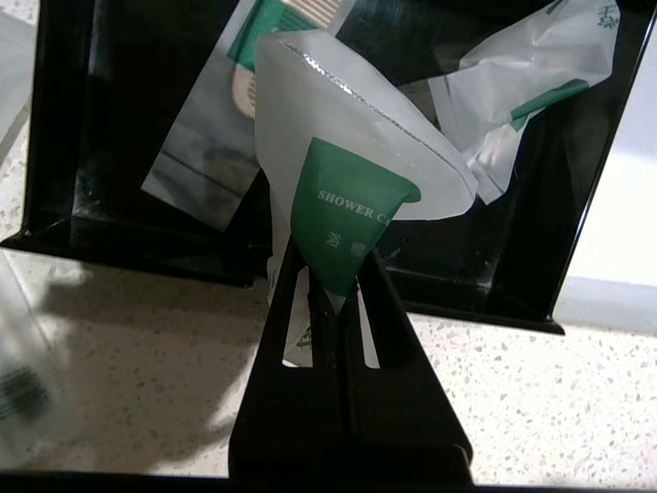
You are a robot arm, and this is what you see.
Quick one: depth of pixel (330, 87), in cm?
9.5 cm

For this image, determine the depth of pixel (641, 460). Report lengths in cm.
27.7 cm

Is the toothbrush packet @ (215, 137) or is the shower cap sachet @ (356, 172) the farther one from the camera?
the toothbrush packet

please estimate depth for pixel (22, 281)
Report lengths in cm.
18.5 cm

